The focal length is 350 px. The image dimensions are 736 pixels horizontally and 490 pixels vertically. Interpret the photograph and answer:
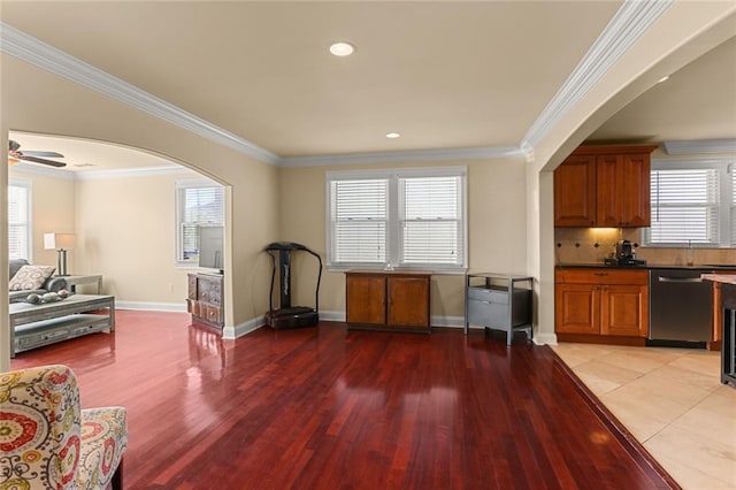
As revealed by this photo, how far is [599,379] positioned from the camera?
3.32 metres

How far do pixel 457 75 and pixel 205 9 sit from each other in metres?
1.86

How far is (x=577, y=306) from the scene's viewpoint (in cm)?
443

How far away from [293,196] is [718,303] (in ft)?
19.0

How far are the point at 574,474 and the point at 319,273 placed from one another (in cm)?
440

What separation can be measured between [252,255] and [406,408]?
3.41 meters

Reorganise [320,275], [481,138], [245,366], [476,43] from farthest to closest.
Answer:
[320,275], [481,138], [245,366], [476,43]

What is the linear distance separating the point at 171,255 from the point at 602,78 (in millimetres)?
6984

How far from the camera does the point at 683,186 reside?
16.0ft

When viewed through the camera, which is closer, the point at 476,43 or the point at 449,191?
the point at 476,43

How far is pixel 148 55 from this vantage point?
255 cm

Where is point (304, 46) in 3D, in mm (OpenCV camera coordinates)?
(-440, -1366, 2420)

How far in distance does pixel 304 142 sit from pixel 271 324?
271cm

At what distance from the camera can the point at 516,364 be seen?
149 inches

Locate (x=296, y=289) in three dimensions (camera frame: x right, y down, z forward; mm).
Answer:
(-1227, 756, 6000)

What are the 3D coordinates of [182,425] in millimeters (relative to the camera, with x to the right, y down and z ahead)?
(-1355, 1313, 2564)

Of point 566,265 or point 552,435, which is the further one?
point 566,265

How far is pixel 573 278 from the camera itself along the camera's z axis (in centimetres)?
444

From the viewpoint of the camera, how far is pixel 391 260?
5641 millimetres

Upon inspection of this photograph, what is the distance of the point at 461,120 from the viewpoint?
3.95 metres

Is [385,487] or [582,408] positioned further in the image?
[582,408]

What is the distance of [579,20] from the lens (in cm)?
213

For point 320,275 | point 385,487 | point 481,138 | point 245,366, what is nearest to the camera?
point 385,487
